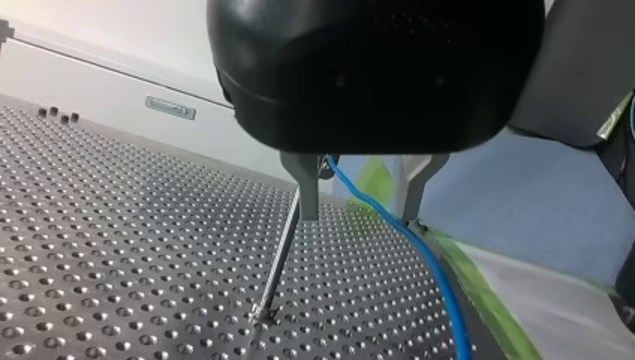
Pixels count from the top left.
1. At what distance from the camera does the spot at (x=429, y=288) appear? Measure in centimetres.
45.4 cm
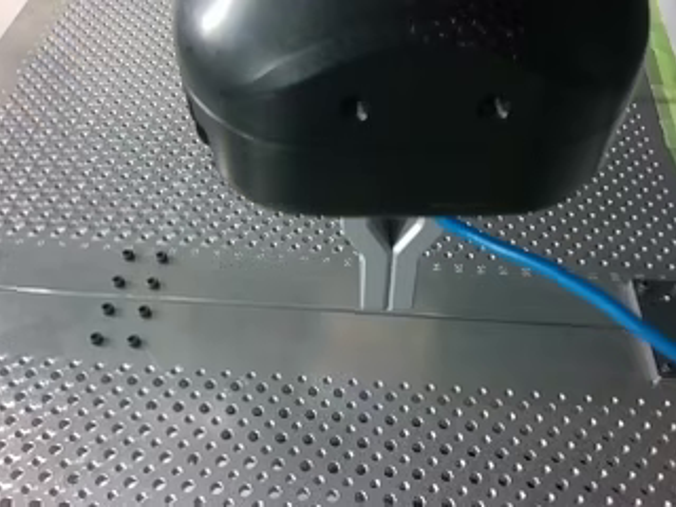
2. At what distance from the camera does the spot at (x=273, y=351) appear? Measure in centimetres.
51.4 cm
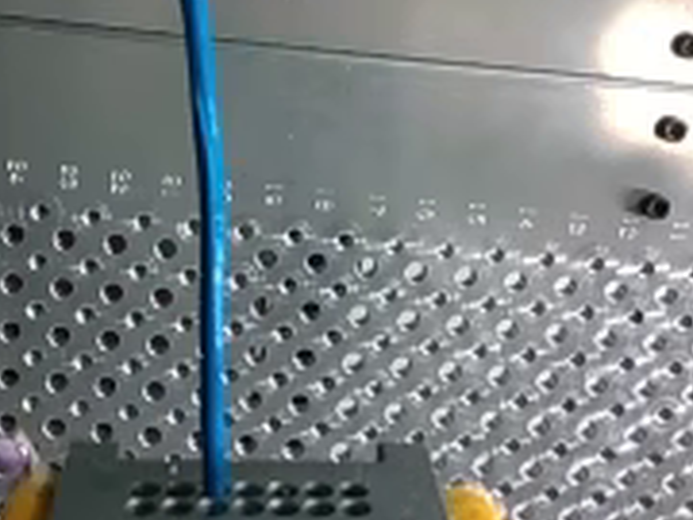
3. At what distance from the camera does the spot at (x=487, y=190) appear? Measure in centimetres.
45.9 cm
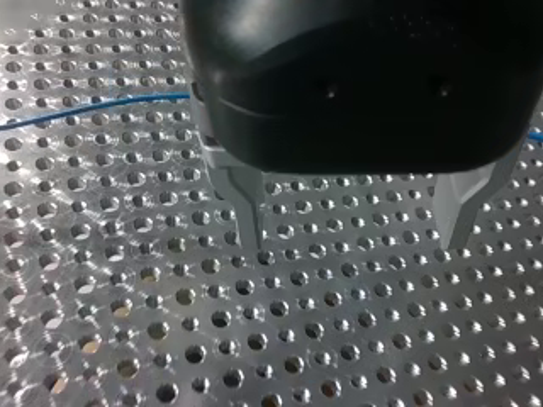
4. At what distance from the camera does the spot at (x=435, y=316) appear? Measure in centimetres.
26.0 cm
